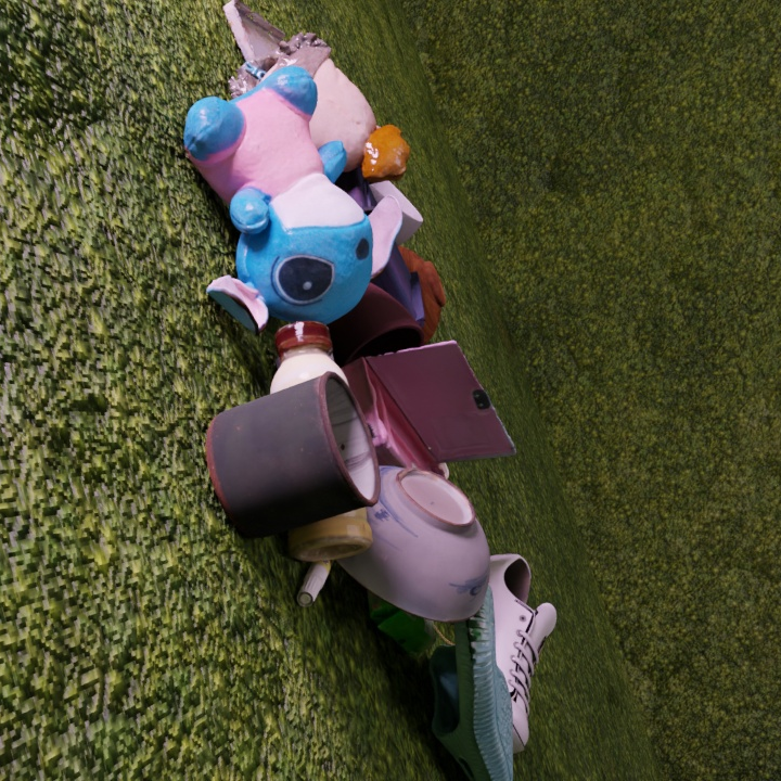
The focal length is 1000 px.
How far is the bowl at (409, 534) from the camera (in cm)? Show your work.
Edge pixels: (367, 516), (489, 570)
Real size ≈ 9.9 cm
Apparent size = √((489 - 367)² + (570 - 516)²) = 133 px
Distance = focal length · real size / apparent size = 1000 · 9.9 / 133 = 74.4 cm
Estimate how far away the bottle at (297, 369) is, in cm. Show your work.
Edge pixels: (303, 322), (330, 563)
Real size ≈ 16.7 cm
Apparent size = √((330 - 303)² + (563 - 322)²) = 243 px
Distance = focal length · real size / apparent size = 1000 · 16.7 / 243 = 68.7 cm
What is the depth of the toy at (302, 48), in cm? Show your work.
Edge pixels: (244, 63), (407, 167)
Real size ≈ 17.5 cm
Apparent size = √((407 - 244)² + (167 - 63)²) = 193 px
Distance = focal length · real size / apparent size = 1000 · 17.5 / 193 = 90.7 cm
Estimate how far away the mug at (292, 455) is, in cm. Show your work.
Edge pixels: (212, 481), (370, 432)
Real size ≈ 10.2 cm
Apparent size = √((370 - 212)² + (481 - 432)²) = 165 px
Distance = focal length · real size / apparent size = 1000 · 10.2 / 165 = 61.8 cm
